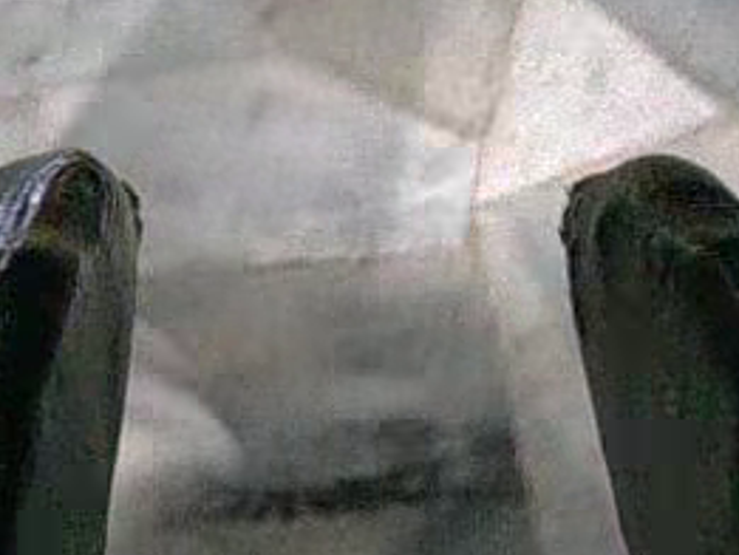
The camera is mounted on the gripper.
what's the gap in depth from the spot at (479,508) to the spot at (63,72)
Report lengths in meters. Round it. 0.12 m.
Would you say the spot at (443,63) sits under 0.6 m away from the camera? No.
Is the spot at (508,205) more than 1 m from where the picture was taken? No.
Depth estimate for the spot at (468,66), please. Report lengths in meters. Round it. 0.76 m.
From the camera, how far is the spot at (437,341) (meters)? Round it. 0.71 m.
What's the range from the camera to the spot at (437,213) (meters)? Round it. 0.73 m.
Calculate the distance from the spot at (508,205) to the spot at (437,341). Report lengths in meters. Round it. 0.10 m.
